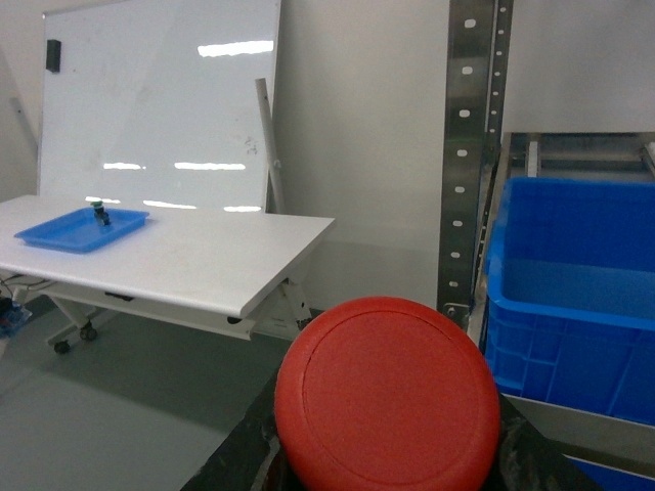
Say whether the red cap at column 387, row 394 is located less than 9.9 cm from the camera that shot this. (yes/no) Yes
I want the one farther from the camera, the metal rack at column 467, row 154 or the spot at pixel column 259, row 171. Measured from the camera, the farther of the metal rack at column 467, row 154 and the spot at pixel column 259, row 171 is the spot at pixel column 259, row 171.
I'm trying to figure out if the spot at pixel column 329, row 446 or the spot at pixel column 326, row 232 is closer to the camera. Which? The nearer to the camera, of the spot at pixel column 329, row 446 and the spot at pixel column 326, row 232, is the spot at pixel column 329, row 446.
Tell me if the spot at pixel column 267, row 408 is nearer to the camera than 20 cm. (yes/no) Yes
Is the spot at pixel column 269, row 120 more remote from the camera than the spot at pixel column 536, row 469? (yes/no) Yes
how far away is the spot at pixel column 298, row 408 from the camera in this shot
No need to be exact. The camera sees the spot at pixel column 298, row 408 at a depth of 7 cm.
